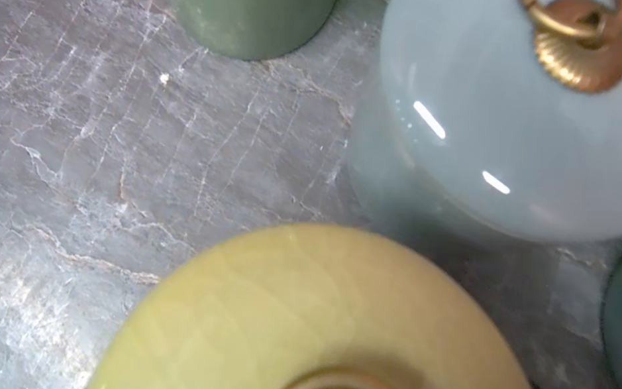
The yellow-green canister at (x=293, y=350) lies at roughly 0.07 metres from the camera.
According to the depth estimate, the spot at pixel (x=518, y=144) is 0.10 metres from the camera.
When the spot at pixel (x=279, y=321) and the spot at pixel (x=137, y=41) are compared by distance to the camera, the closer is the spot at pixel (x=279, y=321).
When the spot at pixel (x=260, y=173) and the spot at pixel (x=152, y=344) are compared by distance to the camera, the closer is the spot at pixel (x=152, y=344).
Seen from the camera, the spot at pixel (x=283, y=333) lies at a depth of 0.07 metres.
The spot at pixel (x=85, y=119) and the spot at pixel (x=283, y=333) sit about 0.16 metres from each other.
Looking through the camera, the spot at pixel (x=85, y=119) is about 0.19 metres away.
